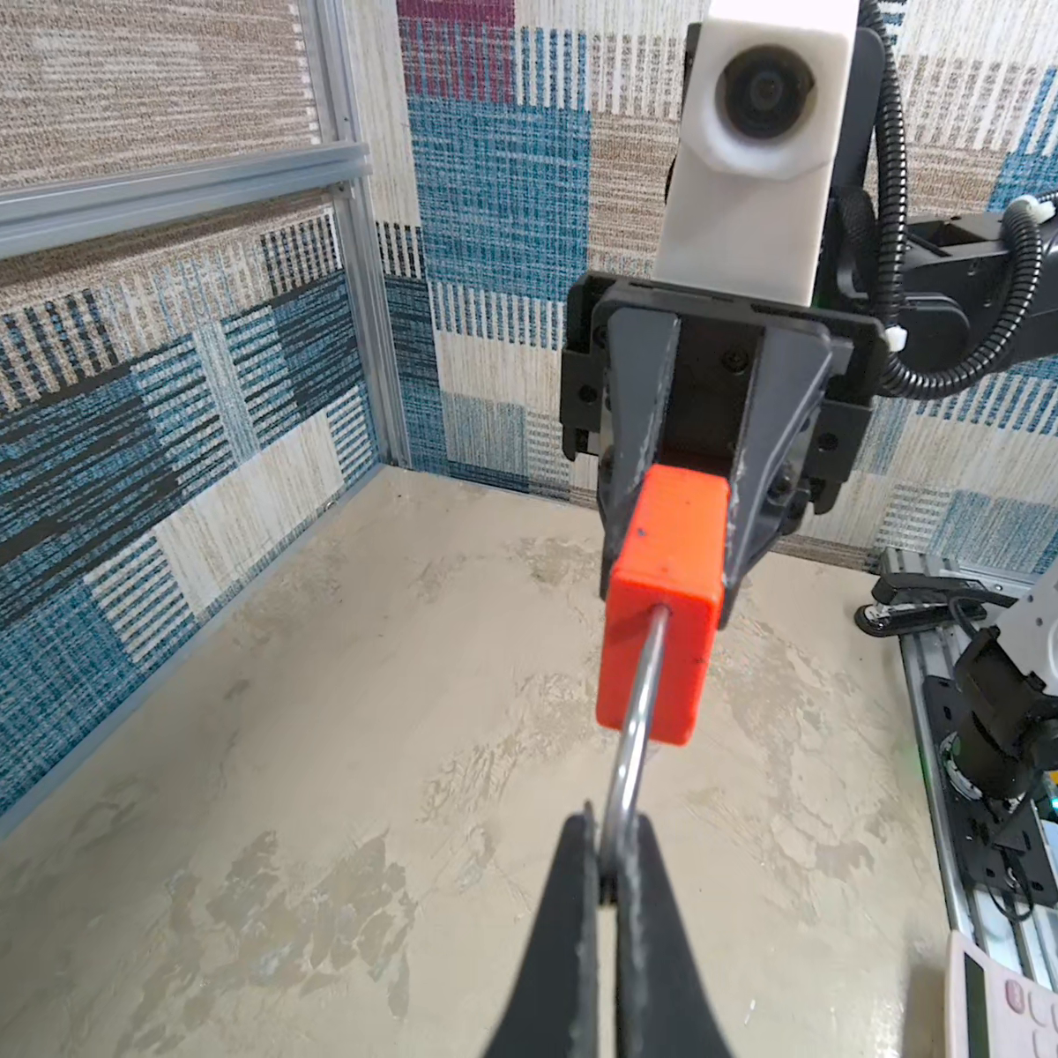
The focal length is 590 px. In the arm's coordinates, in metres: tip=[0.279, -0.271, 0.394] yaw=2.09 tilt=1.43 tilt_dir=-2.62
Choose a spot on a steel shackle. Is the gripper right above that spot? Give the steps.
Steel shackle: pixel (637, 733)
Spot straight below the gripper: (608, 854)
Error right in the image ≈ 0.005 m
Error up in the image ≈ 0.010 m
Image right, in the arm's axes = (cos(yaw), sin(yaw)) = (cos(2.09), sin(2.09)) = (-0.496, 0.868)
Image up, in the arm's axes = (-sin(yaw), cos(yaw)) = (-0.868, -0.496)
Move = error right × image right + error up × image up = 0.005 × (-0.496, 0.868) + 0.010 × (-0.868, -0.496) = (-0.011, -0.001) m
New position = tip + move = (0.279, -0.271) + (-0.011, -0.001) = (0.268, -0.272) m
Length of the move = √((-0.011)² + (-0.001)²) = 0.011 m
Lined up (within 0.02 m)? 0.011 < 0.02, so yes
